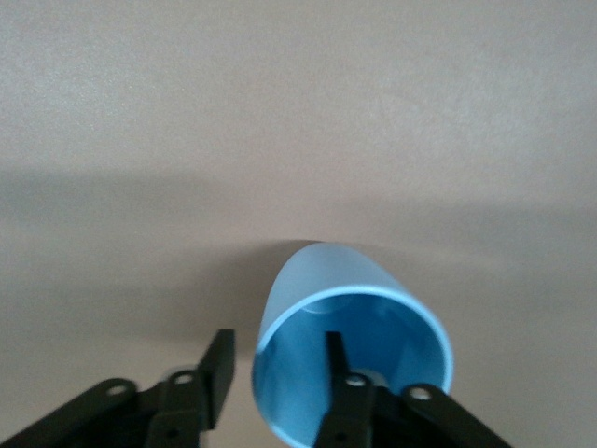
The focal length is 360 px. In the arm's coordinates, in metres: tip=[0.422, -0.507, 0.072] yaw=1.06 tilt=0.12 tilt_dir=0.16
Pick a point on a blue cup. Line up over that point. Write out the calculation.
Blue cup: pixel (328, 288)
Going straight down, the gripper lands at: (278, 364)
Gap right in the image ≈ 0.021 m
Gap up in the image ≈ 0.043 m
Image right, in the arm's axes = (cos(yaw), sin(yaw)) = (cos(1.06), sin(1.06)) = (0.489, 0.872)
Image up, in the arm's axes = (-sin(yaw), cos(yaw)) = (-0.872, 0.489)
Move = gap right × image right + gap up × image up = 0.021 × (0.489, 0.872) + 0.043 × (-0.872, 0.489) = (-0.027, 0.039) m
Goal = tip + move = (0.422, -0.507) + (-0.027, 0.039) = (0.395, -0.468) m
Distance to move = √((-0.027)² + 0.039²) = 0.047 m
Lined up before the move (within 0.02 m)? 0.047 ≥ 0.02, so no
